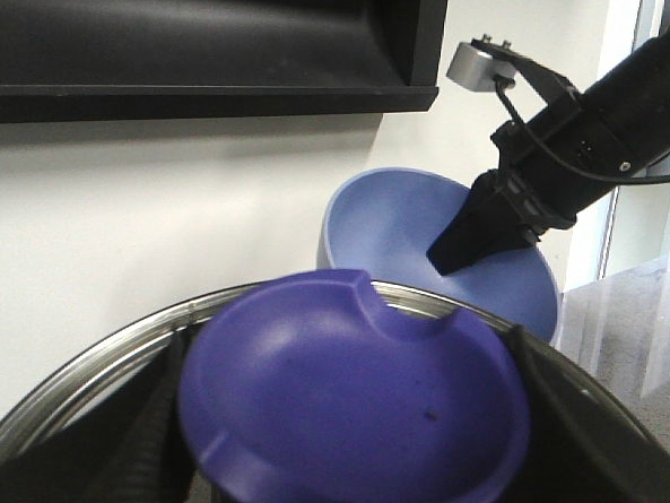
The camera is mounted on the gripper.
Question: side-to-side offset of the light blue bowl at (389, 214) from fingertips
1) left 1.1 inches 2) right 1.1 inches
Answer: 2)

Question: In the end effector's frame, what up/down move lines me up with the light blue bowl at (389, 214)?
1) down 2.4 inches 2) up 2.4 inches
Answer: 1)

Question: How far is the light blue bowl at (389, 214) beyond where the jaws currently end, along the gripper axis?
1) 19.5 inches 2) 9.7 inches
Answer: 2)

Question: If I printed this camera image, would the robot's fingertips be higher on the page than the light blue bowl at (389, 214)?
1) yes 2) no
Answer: 2)

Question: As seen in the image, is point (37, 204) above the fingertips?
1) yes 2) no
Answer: 1)

